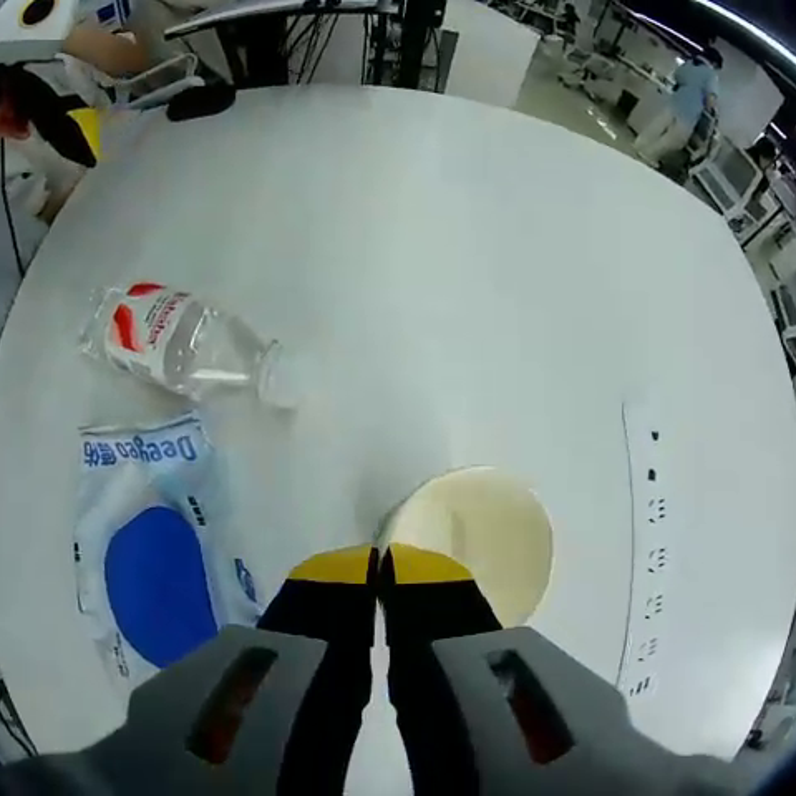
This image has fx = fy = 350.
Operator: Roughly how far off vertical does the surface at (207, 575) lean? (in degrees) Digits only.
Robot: 83
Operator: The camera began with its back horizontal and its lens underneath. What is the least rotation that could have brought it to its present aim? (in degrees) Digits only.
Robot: 20
